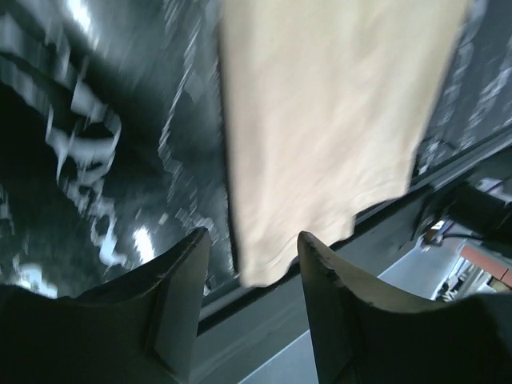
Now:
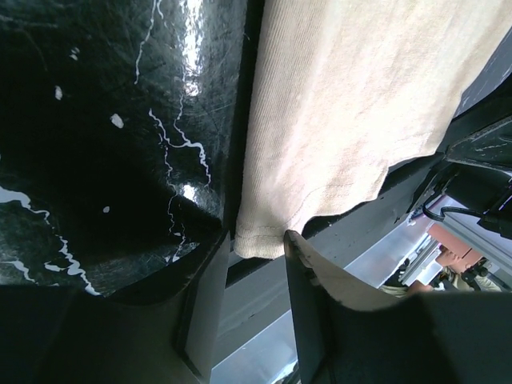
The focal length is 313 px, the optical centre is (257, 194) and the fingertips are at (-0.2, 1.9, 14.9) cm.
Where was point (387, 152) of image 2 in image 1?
[351, 201]
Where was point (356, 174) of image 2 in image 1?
[326, 221]
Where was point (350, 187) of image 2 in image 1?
[323, 231]
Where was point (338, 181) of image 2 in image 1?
[312, 228]
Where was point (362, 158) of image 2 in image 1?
[328, 209]
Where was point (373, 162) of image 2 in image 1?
[339, 211]
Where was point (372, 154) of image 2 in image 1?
[337, 204]
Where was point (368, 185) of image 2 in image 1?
[338, 228]
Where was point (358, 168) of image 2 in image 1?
[327, 216]
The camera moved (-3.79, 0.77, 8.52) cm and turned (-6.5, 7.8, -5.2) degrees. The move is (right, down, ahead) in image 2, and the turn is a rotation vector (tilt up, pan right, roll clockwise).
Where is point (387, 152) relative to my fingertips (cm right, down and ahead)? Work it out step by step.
Same point in image 1: (351, 201)
Lens distortion: small
With the camera's turn undone = (351, 201) rotated by (6.5, -7.8, 5.2) degrees = (307, 172)
Shift in x = 307 - 387 = -80 px
Pixels from centre = 307 - 257 = 50 px
Depth = (focal length * move right - pixels from centre * move ahead) / shift = (313 * (-3.79) - 50 * 8.52) / (-80) = (-1186.27 - 426) / (-80) = -1612.27 / (-80) = 20.2 cm
Right of the camera = (x - centre x) * depth / focal length = (387 - 257) * 20.2 / 313 = 8.4 cm
Down from the camera = (y - centre y) * depth / focal length = (152 - 194) * 20.2 / 313 = -2.7 cm
Offset = (right, down, depth) - fingertips = (8.4, -2.7, 20.2) - (-0.2, 1.9, 14.9) = (8.6, -4.6, 5.3) cm
Between the fingers? no
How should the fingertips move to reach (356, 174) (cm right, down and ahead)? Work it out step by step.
Same point in image 1: (326, 221)
Lens distortion: small
With the camera's turn undone = (326, 221) rotated by (6.5, -7.8, 5.2) degrees = (281, 189)
Shift in x = 281 - 356 = -75 px
Pixels from centre = 281 - 257 = 24 px
Depth = (focal length * move right - pixels from centre * move ahead) / shift = (313 * (-3.79) - 24 * 8.52) / (-75) = (-1186.27 - 204.48) / (-75) = -1390.75 / (-75) = 18.5 cm
Right of the camera = (x - centre x) * depth / focal length = (356 - 257) * 18.5 / 313 = 5.9 cm
Down from the camera = (y - centre y) * depth / focal length = (174 - 194) * 18.5 / 313 = -1.2 cm
Offset = (right, down, depth) - fingertips = (5.9, -1.2, 18.5) - (-0.2, 1.9, 14.9) = (6.1, -3.1, 3.6) cm
Between the fingers? no
